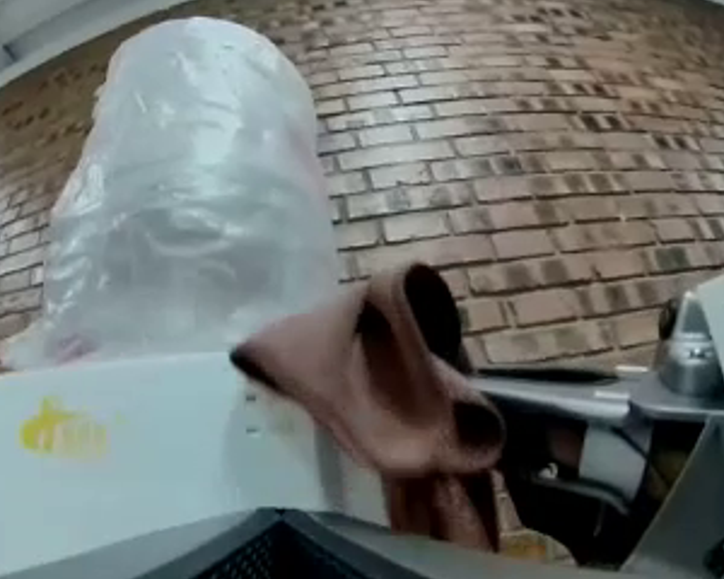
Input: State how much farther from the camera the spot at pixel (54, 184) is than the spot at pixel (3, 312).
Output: 16.4 centimetres
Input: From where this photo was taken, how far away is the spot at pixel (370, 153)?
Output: 74.8 centimetres
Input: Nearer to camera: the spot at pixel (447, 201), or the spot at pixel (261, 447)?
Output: the spot at pixel (261, 447)
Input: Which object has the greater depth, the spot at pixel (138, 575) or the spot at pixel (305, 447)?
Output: the spot at pixel (305, 447)
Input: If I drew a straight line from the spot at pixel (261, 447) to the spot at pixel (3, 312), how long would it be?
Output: 91.8 centimetres
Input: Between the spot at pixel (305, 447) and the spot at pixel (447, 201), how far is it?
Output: 63.9 centimetres
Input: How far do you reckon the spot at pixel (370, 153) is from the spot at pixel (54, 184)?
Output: 83.2 centimetres
